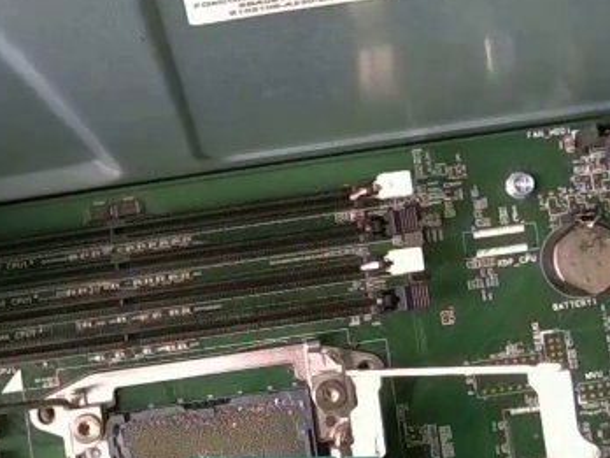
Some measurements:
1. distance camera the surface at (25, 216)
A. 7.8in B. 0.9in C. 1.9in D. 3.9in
A. 7.8in
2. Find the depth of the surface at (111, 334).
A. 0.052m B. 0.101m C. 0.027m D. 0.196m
D. 0.196m
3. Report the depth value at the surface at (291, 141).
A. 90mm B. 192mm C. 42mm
B. 192mm
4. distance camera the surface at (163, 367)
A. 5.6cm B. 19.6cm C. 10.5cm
B. 19.6cm
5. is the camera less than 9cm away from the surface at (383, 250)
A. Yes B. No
B. No
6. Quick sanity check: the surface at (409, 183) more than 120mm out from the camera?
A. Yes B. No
A. Yes
